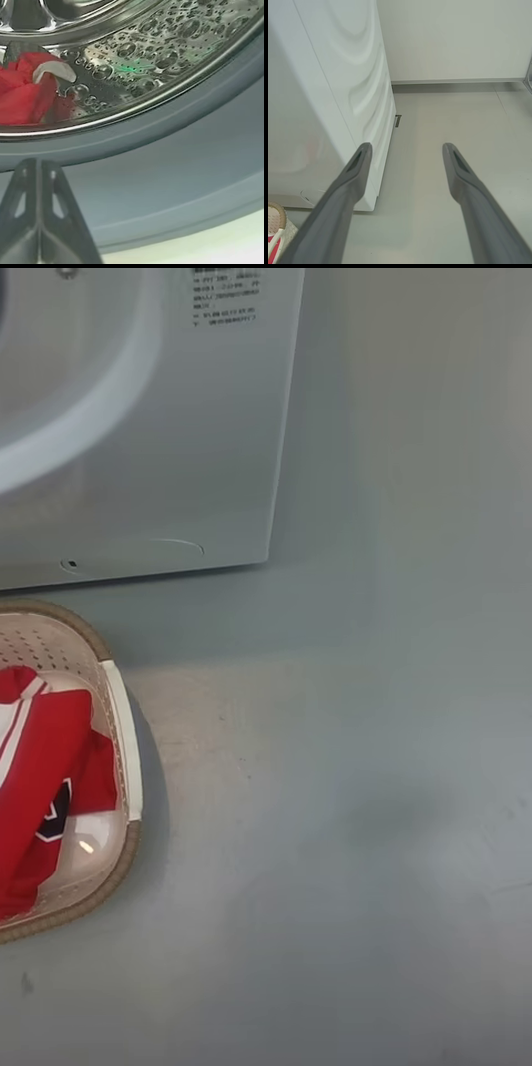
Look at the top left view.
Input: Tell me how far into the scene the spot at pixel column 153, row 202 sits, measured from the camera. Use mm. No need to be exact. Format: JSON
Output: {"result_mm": 193}
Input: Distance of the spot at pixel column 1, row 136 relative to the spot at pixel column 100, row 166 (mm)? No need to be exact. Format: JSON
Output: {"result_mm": 75}
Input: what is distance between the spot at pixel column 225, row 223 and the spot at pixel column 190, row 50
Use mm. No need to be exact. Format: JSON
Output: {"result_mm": 240}
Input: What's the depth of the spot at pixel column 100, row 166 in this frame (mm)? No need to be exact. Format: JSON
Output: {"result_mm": 230}
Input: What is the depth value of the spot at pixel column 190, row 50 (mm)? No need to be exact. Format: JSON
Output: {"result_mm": 397}
